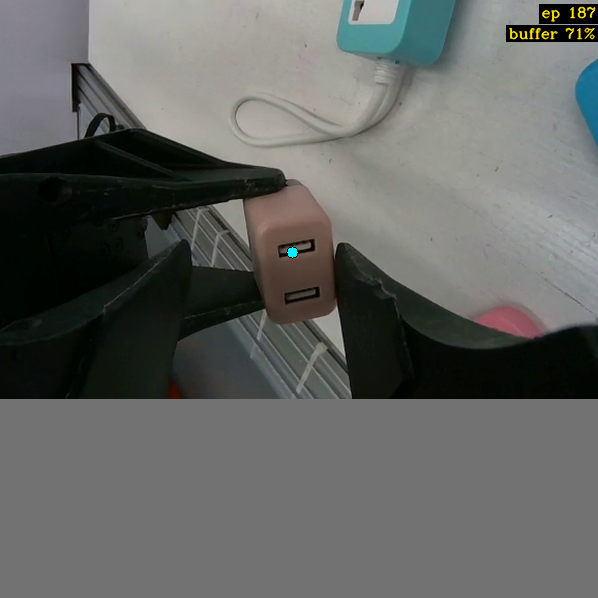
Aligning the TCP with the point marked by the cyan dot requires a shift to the right.
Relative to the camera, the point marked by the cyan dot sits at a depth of 13.7 centimeters.
